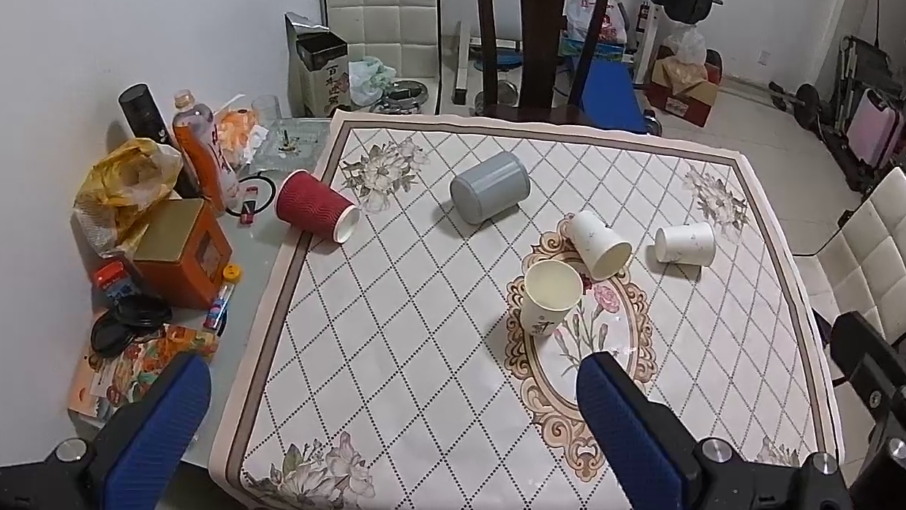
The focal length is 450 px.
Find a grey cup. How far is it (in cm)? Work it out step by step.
Pixel: (495, 184)
Endpoints: (455, 206), (525, 169)
Size in pixels = sqrt((525 - 455)**2 + (206 - 169)**2) = 79 px
Physical size ~ 11.8 cm
Depth = focal length * physical size / size in pixels = 450 * 11.8 / 79 = 67.2 cm
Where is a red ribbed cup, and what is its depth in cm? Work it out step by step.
Pixel: (308, 204)
Endpoints: (304, 230), (328, 187)
Size in pixels = sqrt((328 - 304)**2 + (230 - 187)**2) = 49 px
Physical size ~ 7.1 cm
Depth = focal length * physical size / size in pixels = 450 * 7.1 / 49 = 65.2 cm
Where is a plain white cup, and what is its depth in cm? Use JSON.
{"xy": [678, 244], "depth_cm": 56.0}
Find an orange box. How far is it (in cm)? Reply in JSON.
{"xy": [182, 253], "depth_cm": 52.6}
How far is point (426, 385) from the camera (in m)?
0.51
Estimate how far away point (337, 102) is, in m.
1.29
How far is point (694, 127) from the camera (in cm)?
193.9
